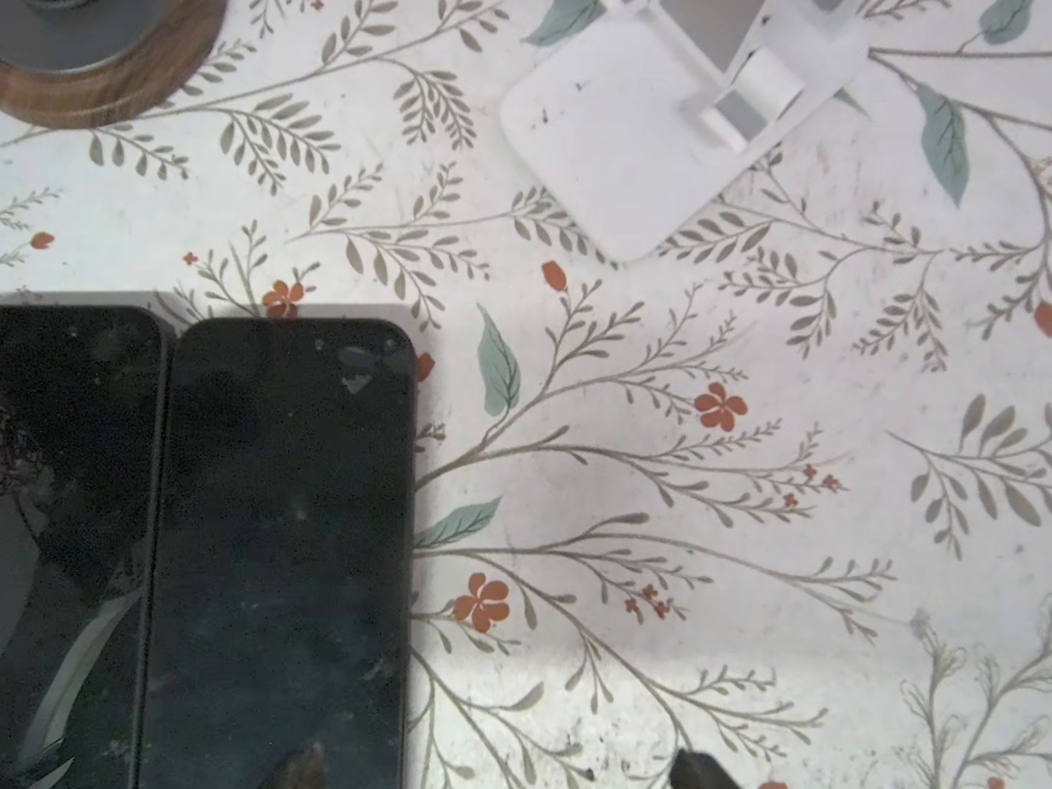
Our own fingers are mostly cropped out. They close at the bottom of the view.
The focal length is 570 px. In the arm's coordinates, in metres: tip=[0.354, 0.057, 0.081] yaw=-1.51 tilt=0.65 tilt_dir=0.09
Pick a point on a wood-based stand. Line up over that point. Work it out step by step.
Wood-based stand: at (75, 42)
Where the gripper would land: (498, 695)
Error right in the picture ≈ -0.133 m
Error up in the picture ≈ 0.186 m
Picture right, in the arm's axes = (cos(yaw), sin(yaw)) = (cos(-1.51), sin(-1.51)) = (0.061, -0.998)
Picture up, in the arm's axes = (-sin(yaw), cos(yaw)) = (0.998, 0.061)
Move = error right · picture right + error up · picture up = -0.133 · (0.061, -0.998) + 0.186 · (0.998, 0.061) = (0.178, 0.144) m
Goal = tip + move = (0.354, 0.057) + (0.178, 0.144) = (0.532, 0.201) m
Distance to move = √(0.178² + 0.144²) = 0.229 m
Lined up to begin with (within 0.02 m)? 0.229 ≥ 0.02, so no
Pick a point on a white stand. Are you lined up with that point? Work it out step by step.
White stand: at (642, 141)
Where the gripper would land: (498, 695)
Error right in the picture ≈ 0.046 m
Error up in the picture ≈ 0.156 m
Picture right, in the arm's axes = (cos(yaw), sin(yaw)) = (cos(-1.51), sin(-1.51)) = (0.061, -0.998)
Picture up, in the arm's axes = (-sin(yaw), cos(yaw)) = (0.998, 0.061)
Move = error right · picture right + error up · picture up = 0.046 · (0.061, -0.998) + 0.156 · (0.998, 0.061) = (0.158, -0.036) m
Goal = tip + move = (0.354, 0.057) + (0.158, -0.036) = (0.512, 0.021) m
Distance to move = √(0.158² + (-0.036)²) = 0.162 m
Lined up (within 0.02 m)? 0.162 ≥ 0.02, so no
